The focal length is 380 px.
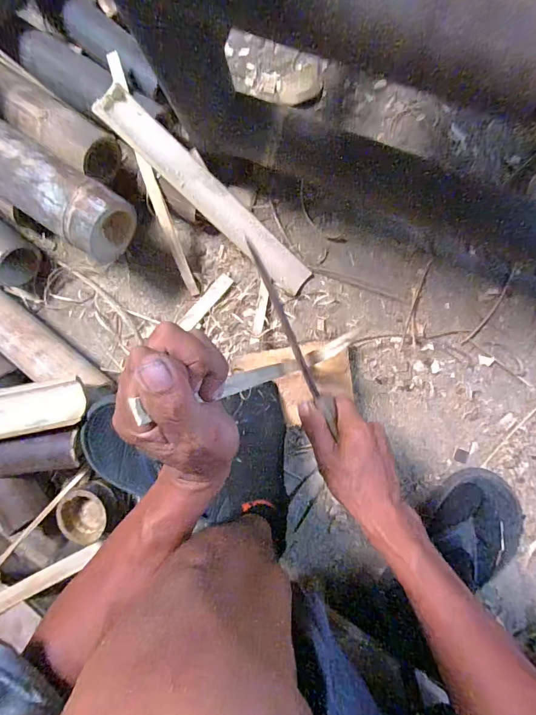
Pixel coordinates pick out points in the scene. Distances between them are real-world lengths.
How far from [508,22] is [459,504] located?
0.621m

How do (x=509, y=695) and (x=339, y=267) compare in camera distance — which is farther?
(x=339, y=267)

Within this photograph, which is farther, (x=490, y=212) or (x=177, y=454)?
(x=490, y=212)

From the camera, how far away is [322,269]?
572 millimetres

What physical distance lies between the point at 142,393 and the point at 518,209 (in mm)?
572

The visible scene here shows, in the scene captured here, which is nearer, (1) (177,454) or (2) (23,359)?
(1) (177,454)

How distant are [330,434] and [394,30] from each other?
56.2cm

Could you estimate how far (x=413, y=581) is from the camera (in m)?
0.328

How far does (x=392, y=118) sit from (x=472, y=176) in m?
0.143

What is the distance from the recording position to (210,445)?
0.241 metres

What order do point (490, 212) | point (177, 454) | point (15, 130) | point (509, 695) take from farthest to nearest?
1. point (490, 212)
2. point (15, 130)
3. point (509, 695)
4. point (177, 454)

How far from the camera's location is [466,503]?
1.706 ft

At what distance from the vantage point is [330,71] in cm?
56.9

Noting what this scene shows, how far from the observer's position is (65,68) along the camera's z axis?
1.855ft

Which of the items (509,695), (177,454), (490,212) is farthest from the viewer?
(490,212)

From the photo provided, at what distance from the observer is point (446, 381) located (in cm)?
55.1

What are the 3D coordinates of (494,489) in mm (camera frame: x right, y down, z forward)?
(310, 180, 524)

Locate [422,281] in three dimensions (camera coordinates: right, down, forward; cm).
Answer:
(22.5, -11.0, 55.7)

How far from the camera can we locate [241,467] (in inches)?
19.65

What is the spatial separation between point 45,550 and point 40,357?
1.017ft

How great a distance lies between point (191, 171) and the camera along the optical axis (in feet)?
1.710

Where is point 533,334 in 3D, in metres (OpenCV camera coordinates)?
(0.370, -0.032, 0.535)

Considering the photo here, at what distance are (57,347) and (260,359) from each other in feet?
0.971
